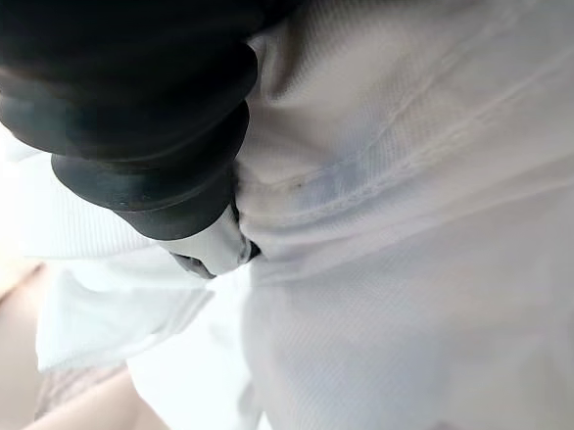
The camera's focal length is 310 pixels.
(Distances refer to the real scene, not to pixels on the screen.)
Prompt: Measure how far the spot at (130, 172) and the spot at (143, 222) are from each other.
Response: 0.5 inches

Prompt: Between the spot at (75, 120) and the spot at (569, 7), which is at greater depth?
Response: the spot at (569, 7)

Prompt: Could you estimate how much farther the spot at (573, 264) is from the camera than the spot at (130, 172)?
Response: 1.7 inches

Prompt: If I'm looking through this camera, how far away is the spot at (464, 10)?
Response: 3.1 inches

